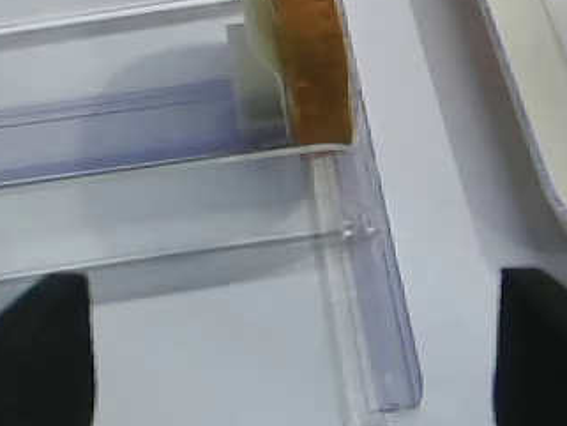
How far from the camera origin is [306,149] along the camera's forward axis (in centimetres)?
29.4

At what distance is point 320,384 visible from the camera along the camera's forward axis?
27.8cm

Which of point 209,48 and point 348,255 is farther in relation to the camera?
point 209,48

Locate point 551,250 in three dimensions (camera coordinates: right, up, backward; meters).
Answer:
(0.091, -0.012, -0.295)

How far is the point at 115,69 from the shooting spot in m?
0.35

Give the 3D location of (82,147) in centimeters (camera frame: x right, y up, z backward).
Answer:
(-7.7, 2.5, -33.1)

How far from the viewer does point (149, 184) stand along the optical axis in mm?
320

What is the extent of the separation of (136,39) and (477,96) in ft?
0.46

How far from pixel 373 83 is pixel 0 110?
148 millimetres

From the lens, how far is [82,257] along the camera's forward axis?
309 millimetres

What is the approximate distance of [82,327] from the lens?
0.12m

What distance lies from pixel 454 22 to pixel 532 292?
25.8 centimetres

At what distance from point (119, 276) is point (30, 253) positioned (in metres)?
0.04

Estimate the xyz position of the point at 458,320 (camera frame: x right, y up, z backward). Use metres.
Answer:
(0.057, -0.035, -0.285)

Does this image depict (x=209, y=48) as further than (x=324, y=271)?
Yes

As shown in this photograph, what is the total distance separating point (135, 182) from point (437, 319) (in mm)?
120

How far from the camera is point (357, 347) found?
282 mm

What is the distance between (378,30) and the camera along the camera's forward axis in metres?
0.35

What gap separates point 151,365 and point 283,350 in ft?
0.14

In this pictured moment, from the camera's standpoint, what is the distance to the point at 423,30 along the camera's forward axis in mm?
347

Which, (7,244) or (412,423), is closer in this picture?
(412,423)
